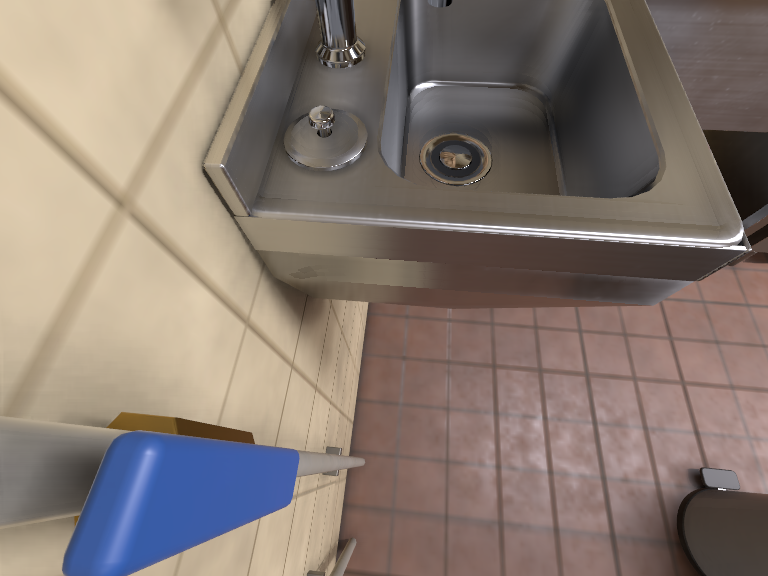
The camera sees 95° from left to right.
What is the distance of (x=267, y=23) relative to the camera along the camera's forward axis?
0.279m

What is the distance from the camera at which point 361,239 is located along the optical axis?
0.267 meters

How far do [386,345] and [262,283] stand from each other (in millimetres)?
921

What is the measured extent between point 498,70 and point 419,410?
936 millimetres

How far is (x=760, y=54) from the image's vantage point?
66.1 cm

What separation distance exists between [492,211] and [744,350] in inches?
58.68

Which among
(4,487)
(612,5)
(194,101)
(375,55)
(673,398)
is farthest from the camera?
(673,398)

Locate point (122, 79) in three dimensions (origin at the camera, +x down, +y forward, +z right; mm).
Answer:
(-92, 154, -115)

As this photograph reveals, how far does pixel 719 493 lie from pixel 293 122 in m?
1.343

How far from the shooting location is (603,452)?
105.1 centimetres

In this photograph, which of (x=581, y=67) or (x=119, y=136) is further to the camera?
(x=581, y=67)

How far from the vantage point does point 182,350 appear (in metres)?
0.211

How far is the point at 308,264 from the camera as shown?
1.032 feet

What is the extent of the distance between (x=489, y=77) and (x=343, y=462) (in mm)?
633

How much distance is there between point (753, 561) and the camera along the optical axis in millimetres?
759

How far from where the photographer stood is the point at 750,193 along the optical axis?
1.226m

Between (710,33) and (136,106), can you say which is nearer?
(136,106)

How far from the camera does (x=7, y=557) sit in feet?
0.400

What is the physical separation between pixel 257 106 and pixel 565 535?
1.229 meters

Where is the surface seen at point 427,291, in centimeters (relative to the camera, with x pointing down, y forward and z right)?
(0.4, 35.4, 4.4)

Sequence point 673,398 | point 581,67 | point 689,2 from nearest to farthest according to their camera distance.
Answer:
point 581,67 → point 689,2 → point 673,398

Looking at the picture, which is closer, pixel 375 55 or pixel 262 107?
pixel 262 107

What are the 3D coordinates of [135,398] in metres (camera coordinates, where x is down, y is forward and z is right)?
(0.056, 0.176, -0.125)
